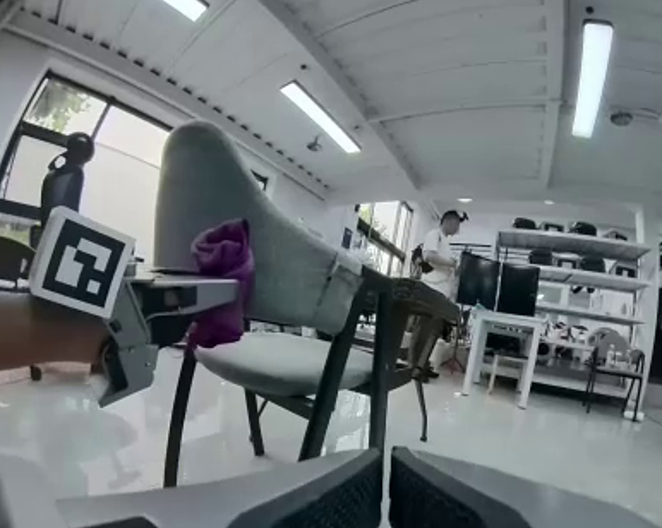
### Give the pixel coordinates of a chair.
(x=258, y=290)

### Tell me if pixel (x=451, y=119) is beyond 1.7m from the camera.
Yes.

